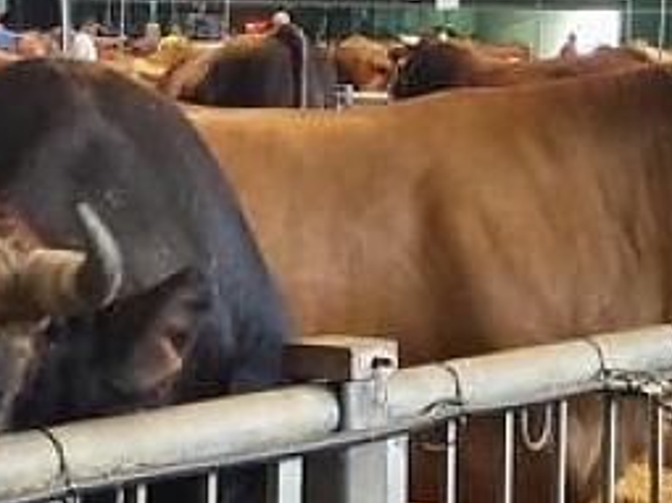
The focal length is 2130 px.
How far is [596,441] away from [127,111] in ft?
4.92

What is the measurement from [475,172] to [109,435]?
2.67 meters

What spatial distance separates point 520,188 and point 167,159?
1445mm

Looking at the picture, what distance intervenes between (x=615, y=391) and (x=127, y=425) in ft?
3.47

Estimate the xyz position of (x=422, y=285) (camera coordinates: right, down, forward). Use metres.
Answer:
(0.20, 0.08, 4.90)

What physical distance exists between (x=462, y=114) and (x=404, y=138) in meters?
0.18

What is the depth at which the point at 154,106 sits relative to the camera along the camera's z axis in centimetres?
390

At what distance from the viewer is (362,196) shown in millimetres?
4971

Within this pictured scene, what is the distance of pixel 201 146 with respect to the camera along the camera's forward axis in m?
3.94

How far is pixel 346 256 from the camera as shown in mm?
4890

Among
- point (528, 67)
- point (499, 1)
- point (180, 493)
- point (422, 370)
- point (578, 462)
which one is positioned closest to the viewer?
point (422, 370)

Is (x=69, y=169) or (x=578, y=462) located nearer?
(x=69, y=169)

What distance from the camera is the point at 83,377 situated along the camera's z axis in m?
3.00

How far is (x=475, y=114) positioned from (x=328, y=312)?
0.68 meters

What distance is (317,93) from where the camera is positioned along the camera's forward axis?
35.0 ft

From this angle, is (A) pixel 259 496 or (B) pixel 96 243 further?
(A) pixel 259 496

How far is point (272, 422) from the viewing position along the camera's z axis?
2.63 metres

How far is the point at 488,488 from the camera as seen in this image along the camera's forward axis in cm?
476

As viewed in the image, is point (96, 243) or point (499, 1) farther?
point (499, 1)

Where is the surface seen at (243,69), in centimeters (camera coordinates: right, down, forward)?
(-44, -88, 1047)

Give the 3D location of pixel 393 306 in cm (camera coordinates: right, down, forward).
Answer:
(13, 13, 489)

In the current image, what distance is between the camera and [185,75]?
11.5m

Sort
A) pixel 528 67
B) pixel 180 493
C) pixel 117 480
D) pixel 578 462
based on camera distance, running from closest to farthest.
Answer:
pixel 117 480 → pixel 180 493 → pixel 578 462 → pixel 528 67
